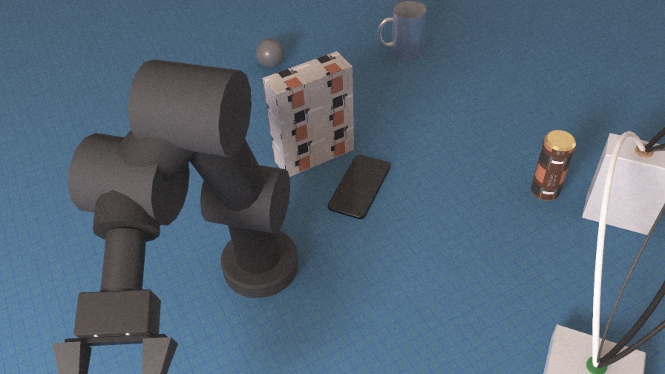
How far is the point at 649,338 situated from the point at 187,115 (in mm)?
645

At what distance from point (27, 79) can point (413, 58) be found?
91.2 centimetres

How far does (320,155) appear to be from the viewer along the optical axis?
1.252 metres

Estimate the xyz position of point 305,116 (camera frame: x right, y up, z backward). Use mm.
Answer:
(-49, 130, -1163)

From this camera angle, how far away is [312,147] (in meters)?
1.225

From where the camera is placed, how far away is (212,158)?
0.771 m

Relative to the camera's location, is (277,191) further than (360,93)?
No

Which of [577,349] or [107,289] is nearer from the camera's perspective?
[107,289]

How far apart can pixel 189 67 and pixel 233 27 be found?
0.963 m

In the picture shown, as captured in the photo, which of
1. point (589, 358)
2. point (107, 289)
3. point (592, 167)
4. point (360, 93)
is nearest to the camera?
point (107, 289)

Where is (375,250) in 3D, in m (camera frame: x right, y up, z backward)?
(0.076, -0.111, -1.115)

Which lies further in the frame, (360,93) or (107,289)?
(360,93)

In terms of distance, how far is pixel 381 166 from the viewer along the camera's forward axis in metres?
1.246

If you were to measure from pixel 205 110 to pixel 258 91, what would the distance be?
771 millimetres

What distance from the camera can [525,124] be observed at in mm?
1327

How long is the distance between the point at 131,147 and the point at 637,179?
2.601 ft

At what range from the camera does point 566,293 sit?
1.039m

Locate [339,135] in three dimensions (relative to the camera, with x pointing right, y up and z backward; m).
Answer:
(0.014, 0.101, -1.243)

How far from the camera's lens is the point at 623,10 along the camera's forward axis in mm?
1608

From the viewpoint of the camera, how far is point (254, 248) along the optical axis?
3.284 feet

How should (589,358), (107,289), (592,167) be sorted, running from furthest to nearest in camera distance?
(592,167) → (589,358) → (107,289)

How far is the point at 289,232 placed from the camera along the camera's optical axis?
3.775 ft

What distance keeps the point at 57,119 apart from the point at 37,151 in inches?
4.01
